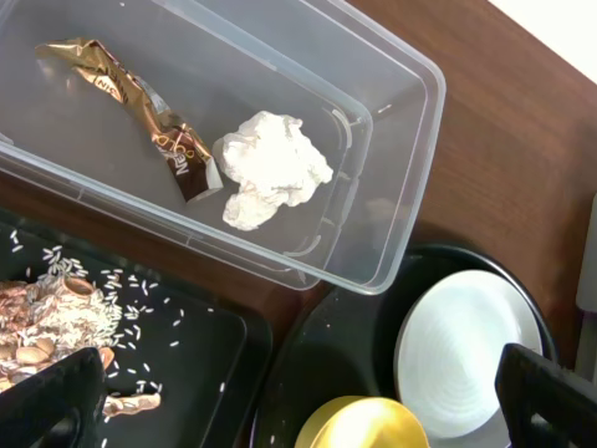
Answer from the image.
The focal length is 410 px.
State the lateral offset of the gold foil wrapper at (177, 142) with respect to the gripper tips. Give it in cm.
9.4 cm to the left

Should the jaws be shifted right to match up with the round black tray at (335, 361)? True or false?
True

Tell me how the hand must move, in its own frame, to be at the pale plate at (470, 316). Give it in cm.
17.6 cm to the right / 20.3 cm down / 27.0 cm forward

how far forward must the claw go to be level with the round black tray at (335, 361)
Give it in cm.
Around 20.4 cm

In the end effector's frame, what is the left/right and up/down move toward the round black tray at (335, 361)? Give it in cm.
2.8 cm to the right / 20.1 cm down

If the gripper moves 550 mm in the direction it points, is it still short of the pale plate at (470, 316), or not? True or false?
False

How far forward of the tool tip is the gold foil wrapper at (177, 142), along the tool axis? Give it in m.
Around 0.224 m

